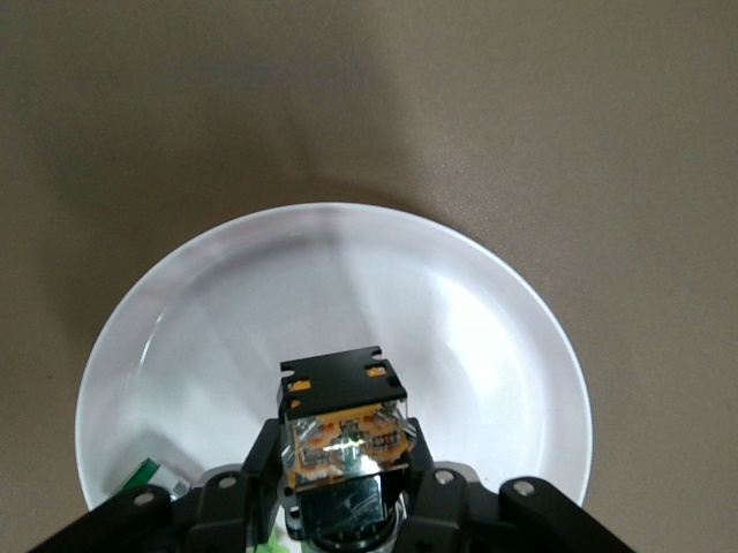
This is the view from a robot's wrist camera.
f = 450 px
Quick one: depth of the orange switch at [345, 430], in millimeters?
It's roughly 124 millimeters from the lens.
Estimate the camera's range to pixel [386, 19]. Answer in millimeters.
It's roughly 150 millimeters from the lens.
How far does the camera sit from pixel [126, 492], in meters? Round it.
Close to 0.11 meters.
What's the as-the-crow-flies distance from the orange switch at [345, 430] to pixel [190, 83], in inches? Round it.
approx 5 inches
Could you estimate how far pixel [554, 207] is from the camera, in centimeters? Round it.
16 centimeters from the camera.
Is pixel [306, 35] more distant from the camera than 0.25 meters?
No
